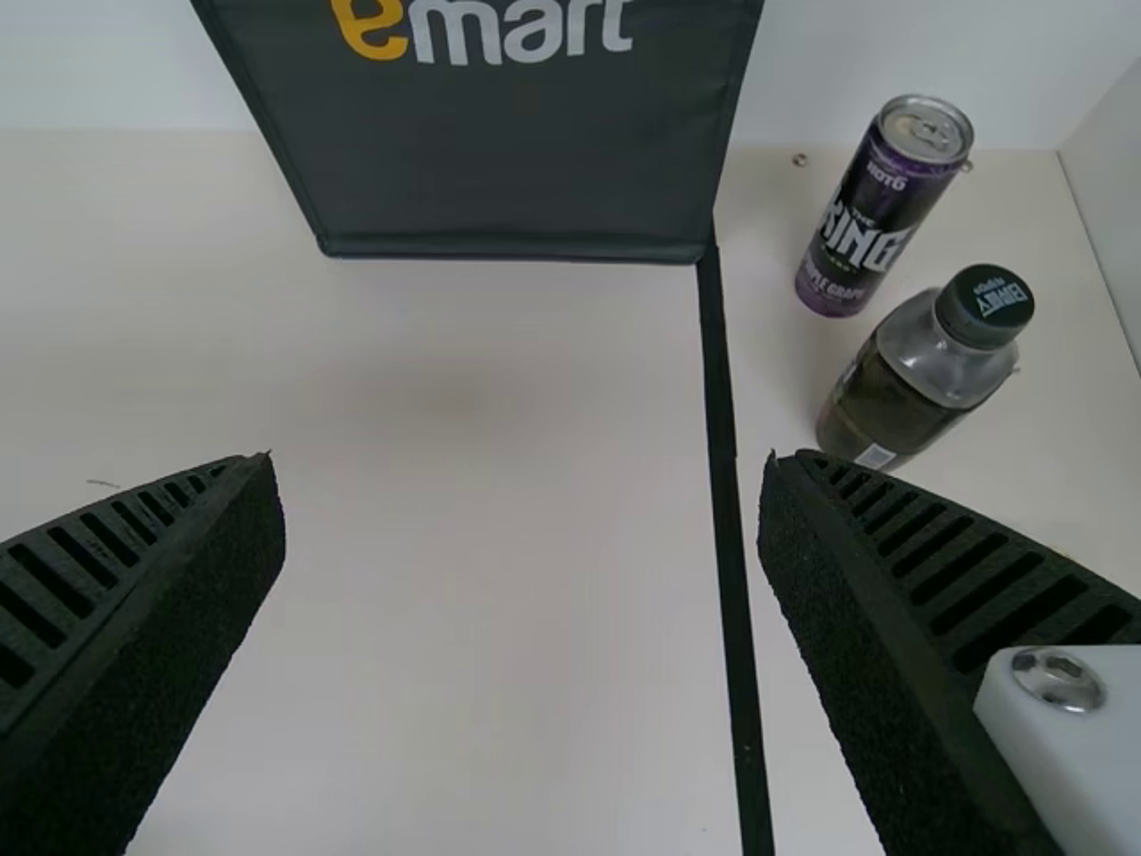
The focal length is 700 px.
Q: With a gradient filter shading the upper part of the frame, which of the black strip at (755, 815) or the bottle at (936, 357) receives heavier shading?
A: the bottle
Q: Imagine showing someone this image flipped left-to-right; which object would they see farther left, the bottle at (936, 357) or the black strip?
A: the bottle
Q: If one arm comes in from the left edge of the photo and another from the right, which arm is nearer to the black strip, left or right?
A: right
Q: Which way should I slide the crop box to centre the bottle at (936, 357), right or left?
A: right
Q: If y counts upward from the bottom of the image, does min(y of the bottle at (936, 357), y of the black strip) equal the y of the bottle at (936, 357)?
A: no
